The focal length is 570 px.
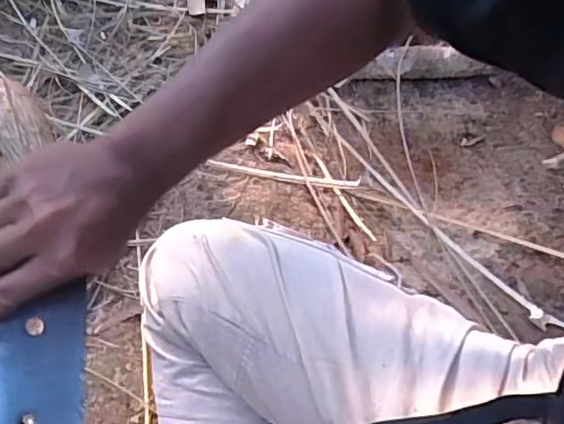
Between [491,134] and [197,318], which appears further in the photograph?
[491,134]

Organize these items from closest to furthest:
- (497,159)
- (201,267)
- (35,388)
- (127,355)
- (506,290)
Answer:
(35,388)
(201,267)
(127,355)
(506,290)
(497,159)

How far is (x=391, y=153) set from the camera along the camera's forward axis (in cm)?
99.3

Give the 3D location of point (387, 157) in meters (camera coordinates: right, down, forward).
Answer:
(0.170, -0.093, 0.986)

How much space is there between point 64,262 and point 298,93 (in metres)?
0.185

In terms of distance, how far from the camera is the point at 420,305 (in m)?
0.537

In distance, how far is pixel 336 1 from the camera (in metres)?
0.343

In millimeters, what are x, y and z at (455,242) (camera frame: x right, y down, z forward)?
(246, 42, 887)

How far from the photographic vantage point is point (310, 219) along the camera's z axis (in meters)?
0.879

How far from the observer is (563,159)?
3.346 ft

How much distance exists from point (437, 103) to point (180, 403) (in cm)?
75.5

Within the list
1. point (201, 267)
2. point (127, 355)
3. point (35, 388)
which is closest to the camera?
point (35, 388)

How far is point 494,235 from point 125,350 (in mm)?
555

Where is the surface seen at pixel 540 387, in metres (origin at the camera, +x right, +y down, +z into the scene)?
(0.178, 0.122, 0.449)

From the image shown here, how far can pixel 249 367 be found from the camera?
540mm

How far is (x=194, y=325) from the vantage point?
56.0 cm

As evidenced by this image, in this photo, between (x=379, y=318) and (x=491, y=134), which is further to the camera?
(x=491, y=134)

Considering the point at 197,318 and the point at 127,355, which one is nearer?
the point at 197,318

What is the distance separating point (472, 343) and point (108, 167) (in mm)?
336

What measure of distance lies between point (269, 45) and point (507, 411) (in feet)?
0.973

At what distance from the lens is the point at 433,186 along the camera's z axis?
3.145 feet

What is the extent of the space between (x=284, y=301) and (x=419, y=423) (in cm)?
15.0

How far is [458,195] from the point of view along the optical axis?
95.2cm
